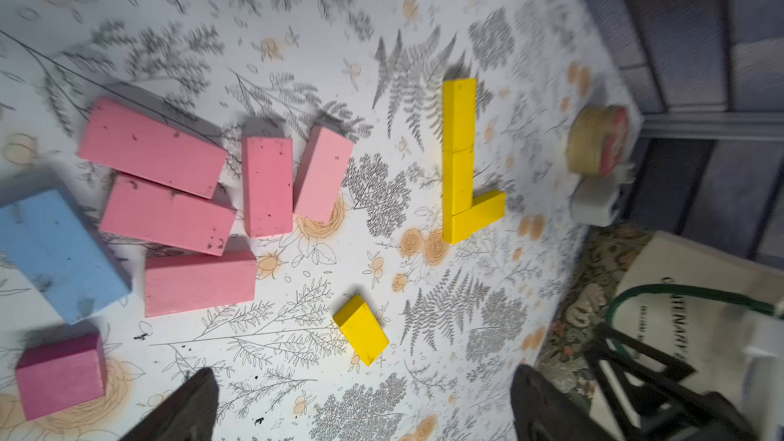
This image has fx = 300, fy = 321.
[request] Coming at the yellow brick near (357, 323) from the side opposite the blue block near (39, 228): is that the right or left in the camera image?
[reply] Right.
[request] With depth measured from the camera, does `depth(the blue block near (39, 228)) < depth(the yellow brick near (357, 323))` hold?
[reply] Yes.
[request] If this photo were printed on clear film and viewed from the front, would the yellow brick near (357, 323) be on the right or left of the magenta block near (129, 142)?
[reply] Right.
